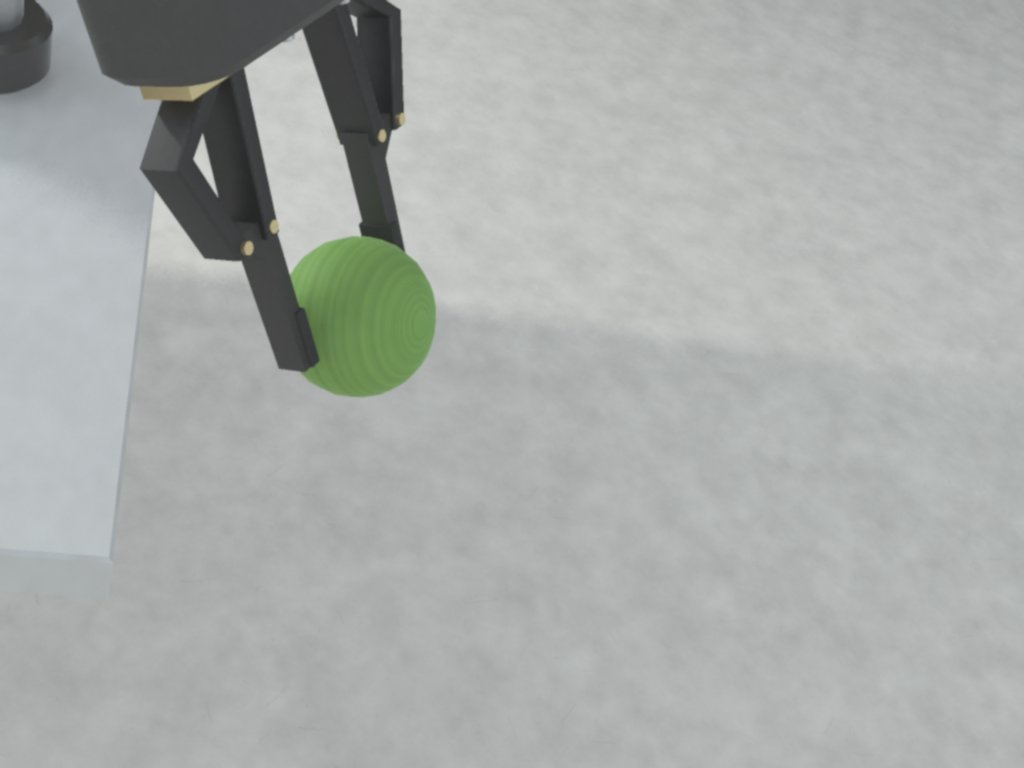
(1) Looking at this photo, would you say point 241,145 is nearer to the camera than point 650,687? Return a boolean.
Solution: True
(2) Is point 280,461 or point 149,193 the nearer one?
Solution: Point 149,193
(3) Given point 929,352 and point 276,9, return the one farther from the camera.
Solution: Point 929,352
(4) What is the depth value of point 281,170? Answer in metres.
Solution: 2.01 m
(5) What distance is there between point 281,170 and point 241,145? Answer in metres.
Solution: 1.61 m
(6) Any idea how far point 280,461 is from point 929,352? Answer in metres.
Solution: 1.09 m
